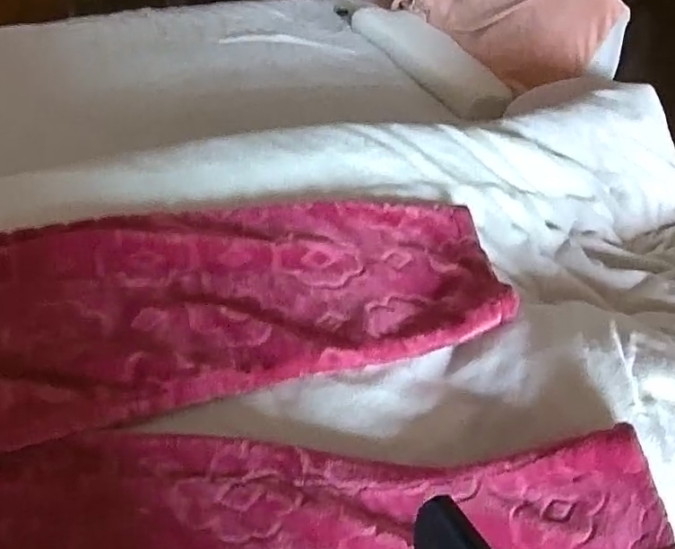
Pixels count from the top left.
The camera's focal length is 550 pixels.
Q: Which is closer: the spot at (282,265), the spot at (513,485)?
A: The nearer to the camera, of the spot at (282,265) and the spot at (513,485), is the spot at (513,485).
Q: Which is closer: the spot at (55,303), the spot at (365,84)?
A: The nearer to the camera, of the spot at (55,303) and the spot at (365,84), is the spot at (55,303).
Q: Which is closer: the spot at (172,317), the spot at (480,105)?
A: The nearer to the camera, of the spot at (172,317) and the spot at (480,105), is the spot at (172,317).
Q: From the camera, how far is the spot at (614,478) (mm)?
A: Looking through the camera, the spot at (614,478) is about 401 mm away.
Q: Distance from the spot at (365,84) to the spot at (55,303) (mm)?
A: Going straight from the spot at (55,303) to the spot at (365,84) covers 972 mm.
